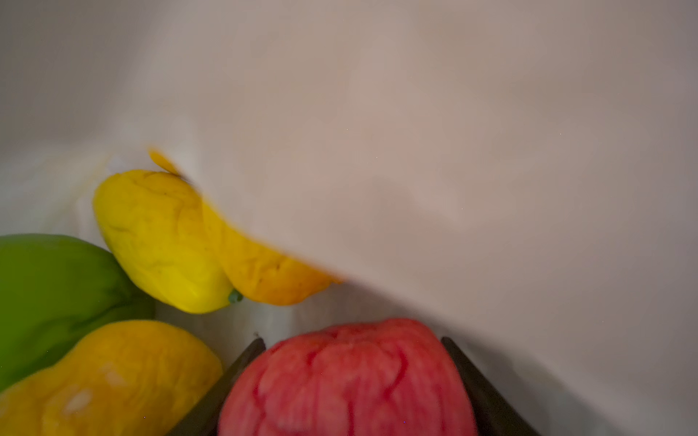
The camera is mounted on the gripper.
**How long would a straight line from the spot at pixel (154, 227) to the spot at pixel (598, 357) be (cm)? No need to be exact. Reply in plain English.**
I'd say 18 cm.

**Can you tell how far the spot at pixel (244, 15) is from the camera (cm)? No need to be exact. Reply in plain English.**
Close to 23 cm.

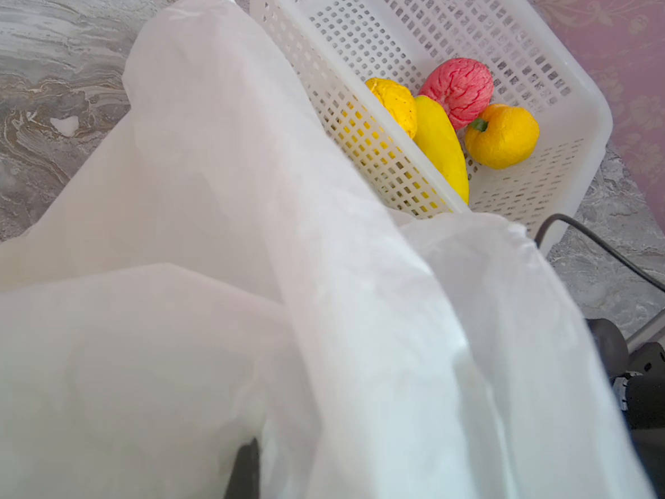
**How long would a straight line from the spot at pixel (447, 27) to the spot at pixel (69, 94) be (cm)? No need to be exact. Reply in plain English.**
I'd say 41 cm.

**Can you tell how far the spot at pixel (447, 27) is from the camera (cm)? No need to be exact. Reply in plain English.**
Close to 46 cm.

